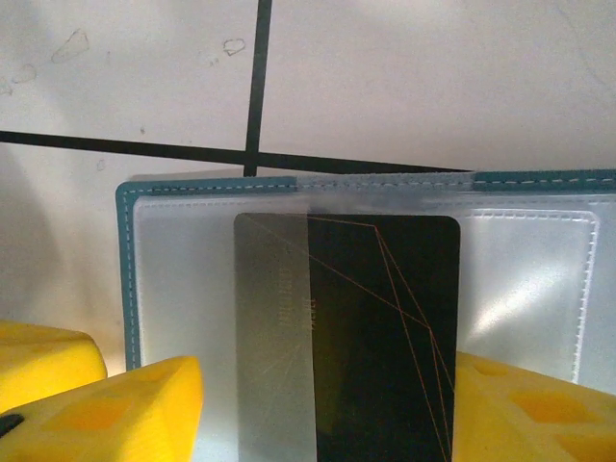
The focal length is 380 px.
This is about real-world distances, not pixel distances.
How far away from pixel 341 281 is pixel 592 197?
0.195 feet

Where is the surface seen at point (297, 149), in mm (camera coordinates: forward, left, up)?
(102, 3, 23)

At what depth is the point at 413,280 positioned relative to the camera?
81 mm

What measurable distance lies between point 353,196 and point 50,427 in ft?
0.25

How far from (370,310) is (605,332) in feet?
0.18

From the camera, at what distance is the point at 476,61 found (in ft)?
0.29

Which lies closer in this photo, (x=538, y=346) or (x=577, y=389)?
(x=577, y=389)

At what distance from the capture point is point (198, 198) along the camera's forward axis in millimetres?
109

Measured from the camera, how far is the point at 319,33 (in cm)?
9.8

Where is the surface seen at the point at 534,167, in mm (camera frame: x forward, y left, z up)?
(87, -52, 15)

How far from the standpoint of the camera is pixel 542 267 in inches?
3.44

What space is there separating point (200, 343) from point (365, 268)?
5.7 cm

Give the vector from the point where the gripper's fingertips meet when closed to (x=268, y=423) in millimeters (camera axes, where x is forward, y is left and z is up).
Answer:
(10, 13, -17)

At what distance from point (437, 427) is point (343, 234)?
0.155 ft

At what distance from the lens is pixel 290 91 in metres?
0.10

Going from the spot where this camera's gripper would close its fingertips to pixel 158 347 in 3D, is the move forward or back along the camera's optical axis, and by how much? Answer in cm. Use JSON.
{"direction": "forward", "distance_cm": 2.4}

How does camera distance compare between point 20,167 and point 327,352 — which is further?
point 20,167

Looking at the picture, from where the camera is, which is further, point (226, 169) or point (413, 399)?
point (226, 169)

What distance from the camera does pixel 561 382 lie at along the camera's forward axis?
71 mm

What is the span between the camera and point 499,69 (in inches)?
3.43

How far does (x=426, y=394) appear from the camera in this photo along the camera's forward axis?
0.08 metres

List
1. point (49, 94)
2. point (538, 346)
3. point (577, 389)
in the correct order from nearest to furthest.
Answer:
point (577, 389), point (538, 346), point (49, 94)

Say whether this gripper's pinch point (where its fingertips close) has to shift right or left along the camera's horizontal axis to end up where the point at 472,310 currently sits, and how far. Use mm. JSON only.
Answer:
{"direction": "right", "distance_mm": 38}

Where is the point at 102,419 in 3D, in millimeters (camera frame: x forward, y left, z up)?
(71, 39, -35)

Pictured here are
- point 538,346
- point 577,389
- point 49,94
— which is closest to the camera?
point 577,389

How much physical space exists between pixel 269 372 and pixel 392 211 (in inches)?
2.10

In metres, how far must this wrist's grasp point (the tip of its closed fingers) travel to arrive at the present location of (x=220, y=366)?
0.03
